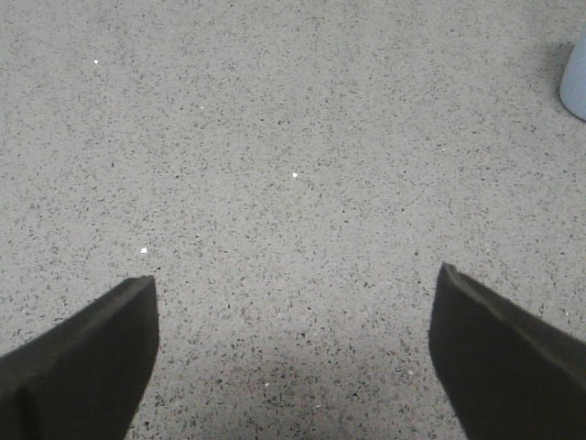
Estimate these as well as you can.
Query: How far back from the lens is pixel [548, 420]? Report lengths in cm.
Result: 7.1 cm
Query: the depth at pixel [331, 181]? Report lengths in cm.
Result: 32.3 cm
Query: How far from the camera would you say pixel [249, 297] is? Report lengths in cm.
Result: 27.8 cm
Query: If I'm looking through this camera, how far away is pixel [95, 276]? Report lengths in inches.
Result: 11.2 in
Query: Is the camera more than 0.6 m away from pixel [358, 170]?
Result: no
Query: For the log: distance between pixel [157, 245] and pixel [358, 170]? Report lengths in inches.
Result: 5.9 in
